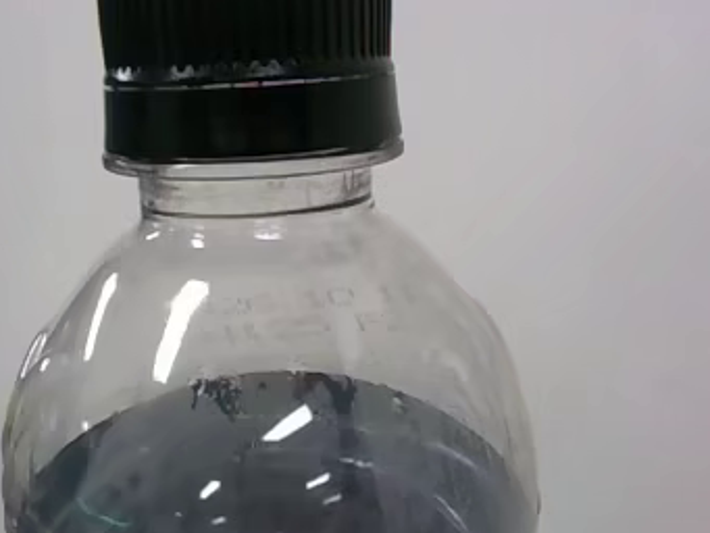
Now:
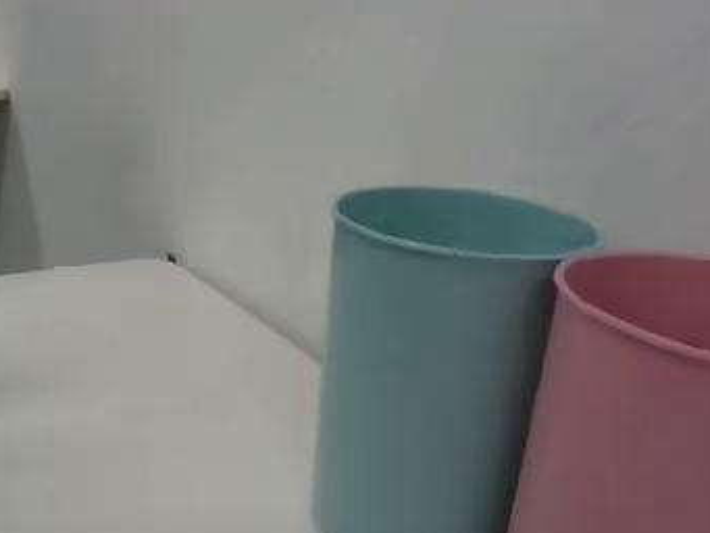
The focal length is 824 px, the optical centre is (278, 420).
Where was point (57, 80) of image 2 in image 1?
out of view
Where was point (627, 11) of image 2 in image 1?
[514, 317]
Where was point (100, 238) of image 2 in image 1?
out of view
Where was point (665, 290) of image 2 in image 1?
out of view
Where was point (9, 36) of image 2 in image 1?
out of view
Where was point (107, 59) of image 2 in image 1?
out of view
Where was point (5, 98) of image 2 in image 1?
out of view
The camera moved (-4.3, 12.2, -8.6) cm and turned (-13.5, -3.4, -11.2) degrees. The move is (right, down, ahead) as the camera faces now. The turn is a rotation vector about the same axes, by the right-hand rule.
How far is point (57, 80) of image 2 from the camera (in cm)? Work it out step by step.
Same point in image 1: out of view, so can't triangulate
Depth ≈ 135.4 cm
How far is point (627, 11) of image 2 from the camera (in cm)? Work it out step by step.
Same point in image 1: (514, 317)
Lens distortion: too large to triangulate
Depth ≈ 49.1 cm
